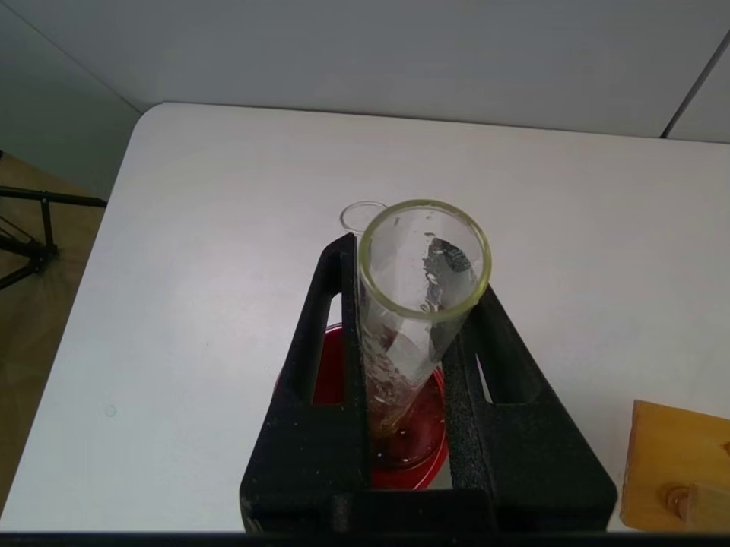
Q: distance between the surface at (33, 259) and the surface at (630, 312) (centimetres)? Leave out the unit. 155.5
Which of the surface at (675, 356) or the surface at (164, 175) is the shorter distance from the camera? surface at (675, 356)
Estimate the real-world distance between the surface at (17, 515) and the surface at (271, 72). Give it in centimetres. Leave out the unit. 36.4
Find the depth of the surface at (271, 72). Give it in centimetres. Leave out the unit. 32.9
